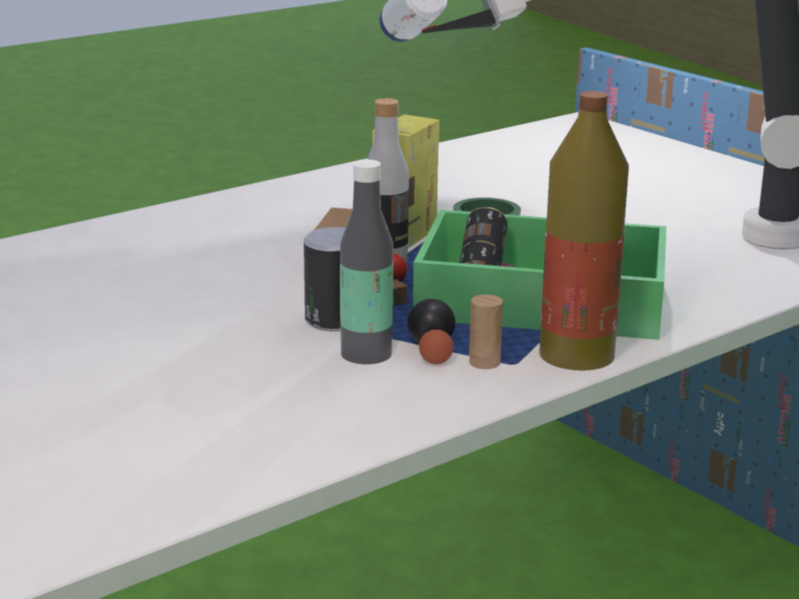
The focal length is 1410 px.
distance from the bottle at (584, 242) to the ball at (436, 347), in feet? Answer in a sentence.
Measured point to point, the bottle at (584, 242) and the ball at (436, 347) are 0.7 ft apart.
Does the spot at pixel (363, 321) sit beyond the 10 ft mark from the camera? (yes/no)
No.
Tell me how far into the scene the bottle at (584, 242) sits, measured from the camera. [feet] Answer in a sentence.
From where the picture was taken, the bottle at (584, 242) is about 5.1 ft away.
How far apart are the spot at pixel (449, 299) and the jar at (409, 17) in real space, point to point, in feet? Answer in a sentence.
distance from the spot at pixel (449, 299) to the jar at (409, 17) is roughly 1.6 ft
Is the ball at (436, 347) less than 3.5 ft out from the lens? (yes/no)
No.
